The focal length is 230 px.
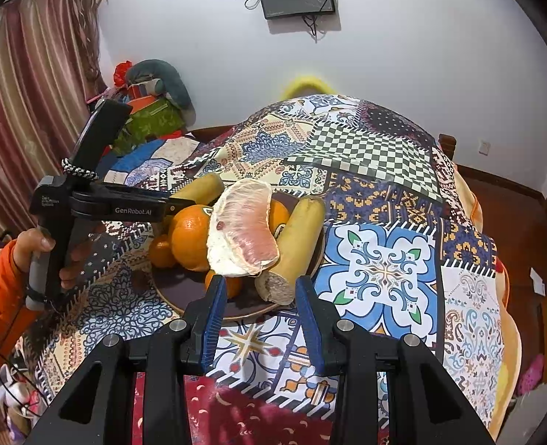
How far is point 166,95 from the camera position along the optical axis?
1356mm

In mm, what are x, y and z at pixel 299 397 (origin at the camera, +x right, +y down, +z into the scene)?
(21, 123, 126)

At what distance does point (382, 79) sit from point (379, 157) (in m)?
1.050

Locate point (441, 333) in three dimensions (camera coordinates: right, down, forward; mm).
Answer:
(158, 100, 150)

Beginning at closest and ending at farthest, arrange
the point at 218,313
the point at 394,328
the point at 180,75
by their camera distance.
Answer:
the point at 218,313
the point at 394,328
the point at 180,75

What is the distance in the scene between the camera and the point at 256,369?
14.7cm

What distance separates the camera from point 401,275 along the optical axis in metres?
0.196

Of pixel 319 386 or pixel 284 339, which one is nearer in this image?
pixel 319 386

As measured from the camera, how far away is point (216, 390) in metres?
0.134

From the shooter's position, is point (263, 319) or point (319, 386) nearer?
point (319, 386)

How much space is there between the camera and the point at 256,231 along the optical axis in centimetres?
17.7

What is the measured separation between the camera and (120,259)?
9.97 inches

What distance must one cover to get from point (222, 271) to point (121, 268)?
0.591ft

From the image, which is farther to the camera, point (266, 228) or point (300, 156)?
point (300, 156)

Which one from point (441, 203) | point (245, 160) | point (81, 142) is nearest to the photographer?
point (81, 142)

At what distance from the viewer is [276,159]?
1.270 feet

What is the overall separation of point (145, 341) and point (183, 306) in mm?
130

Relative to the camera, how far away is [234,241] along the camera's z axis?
0.556 feet

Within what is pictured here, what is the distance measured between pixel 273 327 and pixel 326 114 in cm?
47.6

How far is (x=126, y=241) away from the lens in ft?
0.905

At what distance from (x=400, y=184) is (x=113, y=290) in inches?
16.40

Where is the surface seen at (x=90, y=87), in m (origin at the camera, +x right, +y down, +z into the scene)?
(-1.538, -1.190, 1.211)

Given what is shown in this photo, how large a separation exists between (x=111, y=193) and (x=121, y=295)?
0.449 ft
